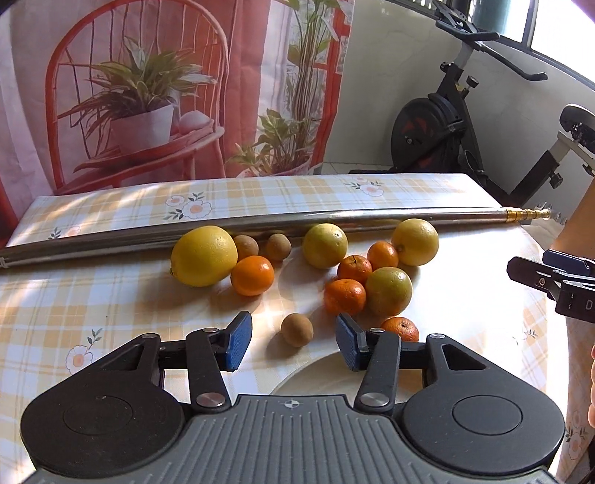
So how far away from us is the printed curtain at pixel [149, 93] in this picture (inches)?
about 16.6 in
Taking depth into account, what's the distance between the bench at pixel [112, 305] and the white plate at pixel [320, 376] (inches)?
about 7.9 in
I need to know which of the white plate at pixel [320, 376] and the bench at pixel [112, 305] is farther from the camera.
the bench
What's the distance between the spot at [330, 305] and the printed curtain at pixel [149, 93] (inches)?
about 19.8 in
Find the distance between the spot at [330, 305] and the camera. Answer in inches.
about 9.4 in
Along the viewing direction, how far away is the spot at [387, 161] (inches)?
about 59.2 in
